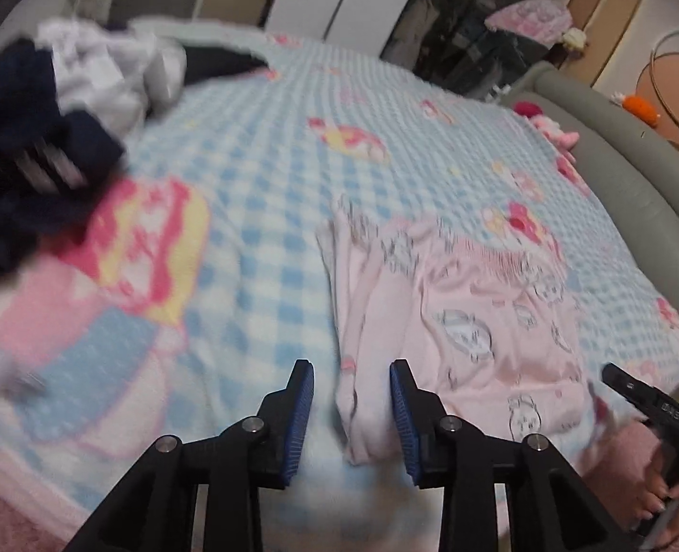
Range to the pale pink cotton garment seen at (x=456, y=329)?
A. 0.16 m
B. 0.28 m
C. 0.47 m
-> A. 0.16 m
Camera-to-fleecy blue-and-white checked blanket seen at (x=270, y=205) range?
A. 0.48 m
B. 0.72 m
C. 0.21 m
D. 0.32 m
-> C. 0.21 m
Are the camera and pixel (x=418, y=143) separated by more than 0.9 m?
A. Yes
B. No
-> B. No
Estimate depth: pixel (x=319, y=123).
A. 0.23 m
B. 0.14 m
C. 0.37 m
-> C. 0.37 m
am i right that pixel (x=384, y=517) is further from camera than pixel (x=457, y=88)
A. No
B. Yes
-> A. No
Judging from the image, how far is the fleecy blue-and-white checked blanket seen at (x=270, y=205) from pixel (x=319, y=123)?
A. 0.91 m
B. 0.45 m
C. 0.23 m
D. 0.11 m
-> C. 0.23 m
Estimate the distance between the camera and pixel (x=494, y=286).
A. 0.11 m
B. 0.21 m
C. 0.67 m
D. 0.37 m
-> B. 0.21 m
